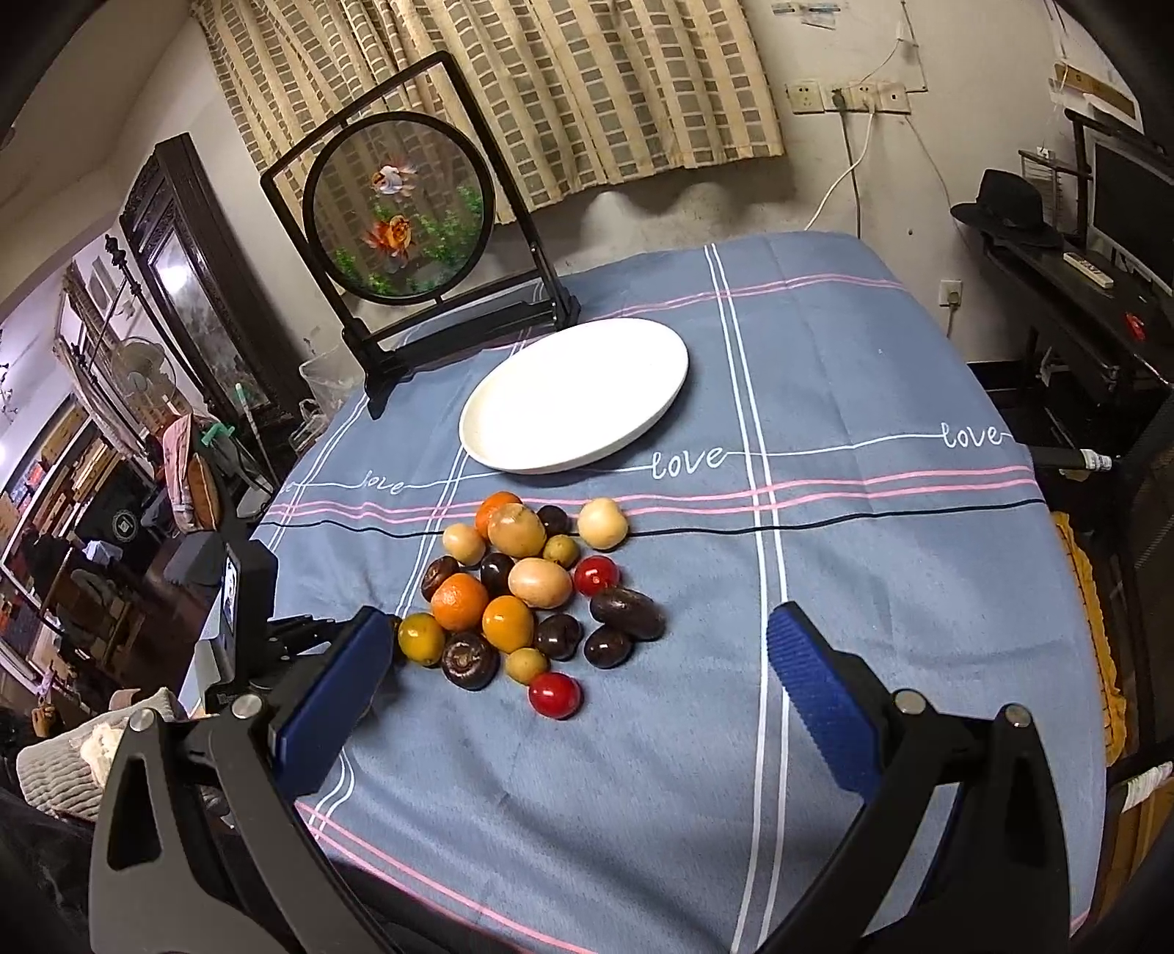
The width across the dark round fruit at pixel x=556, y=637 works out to 3.0 centimeters.
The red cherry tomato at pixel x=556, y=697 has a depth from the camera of 25.2 centimeters.
